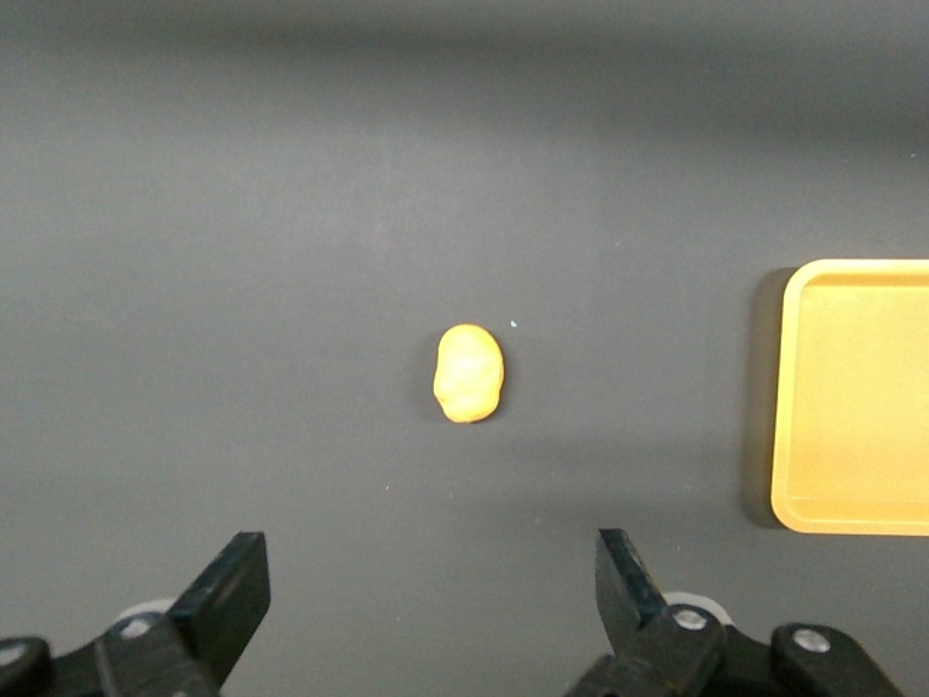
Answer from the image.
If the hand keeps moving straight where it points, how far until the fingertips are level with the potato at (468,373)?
About 35.8 centimeters along the axis.
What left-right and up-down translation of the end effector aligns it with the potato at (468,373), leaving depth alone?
Adjust 0.9 centimeters to the right and 1.3 centimeters up.
